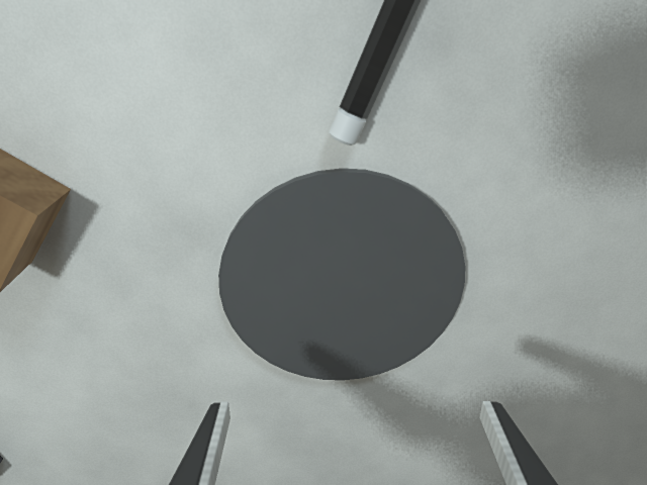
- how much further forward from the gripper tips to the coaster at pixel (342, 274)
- 5.3 cm.
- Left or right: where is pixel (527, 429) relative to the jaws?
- Right.
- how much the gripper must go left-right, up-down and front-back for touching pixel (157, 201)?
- Left 7.2 cm; up 5.0 cm; forward 5.4 cm.
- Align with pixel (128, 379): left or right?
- Left.
